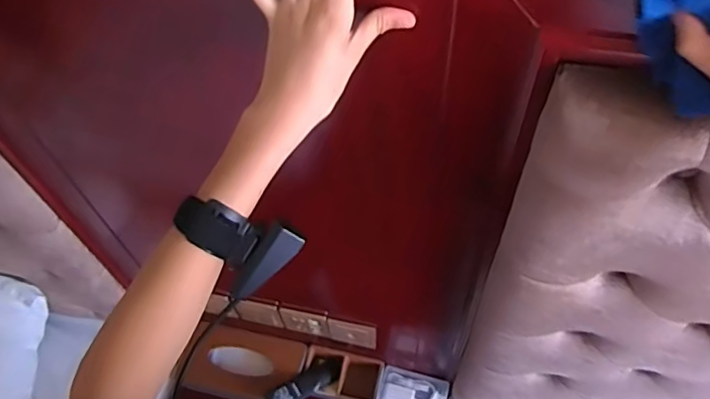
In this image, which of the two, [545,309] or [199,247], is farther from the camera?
[545,309]

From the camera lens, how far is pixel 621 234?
0.496 meters

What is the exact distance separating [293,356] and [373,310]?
19.9cm

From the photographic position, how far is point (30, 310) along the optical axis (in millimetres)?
1087

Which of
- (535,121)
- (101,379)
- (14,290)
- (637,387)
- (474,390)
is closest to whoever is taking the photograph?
(101,379)

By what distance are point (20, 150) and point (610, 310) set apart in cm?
79.5

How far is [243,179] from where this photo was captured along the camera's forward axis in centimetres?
40.9

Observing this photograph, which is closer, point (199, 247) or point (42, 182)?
point (199, 247)

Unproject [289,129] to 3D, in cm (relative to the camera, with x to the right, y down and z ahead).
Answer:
(-4.9, -5.1, 41.4)

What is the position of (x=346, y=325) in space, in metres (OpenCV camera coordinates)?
(-0.015, 0.226, 0.979)

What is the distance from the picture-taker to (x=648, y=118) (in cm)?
40.7

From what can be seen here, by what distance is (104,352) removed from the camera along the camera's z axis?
1.245 feet

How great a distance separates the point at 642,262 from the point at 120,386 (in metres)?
0.468

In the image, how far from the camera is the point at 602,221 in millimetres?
488

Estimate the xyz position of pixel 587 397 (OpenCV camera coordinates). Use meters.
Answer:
(0.371, 0.318, 0.869)

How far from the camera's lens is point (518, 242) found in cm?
58.5

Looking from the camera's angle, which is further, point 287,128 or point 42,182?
point 42,182

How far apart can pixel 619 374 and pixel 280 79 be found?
654 mm

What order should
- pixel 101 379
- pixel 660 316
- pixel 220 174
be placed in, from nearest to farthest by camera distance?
pixel 101 379 → pixel 220 174 → pixel 660 316

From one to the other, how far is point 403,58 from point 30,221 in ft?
2.342

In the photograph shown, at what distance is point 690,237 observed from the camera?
0.484m

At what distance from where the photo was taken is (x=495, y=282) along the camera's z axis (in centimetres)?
68.2

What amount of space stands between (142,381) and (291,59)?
0.821 ft
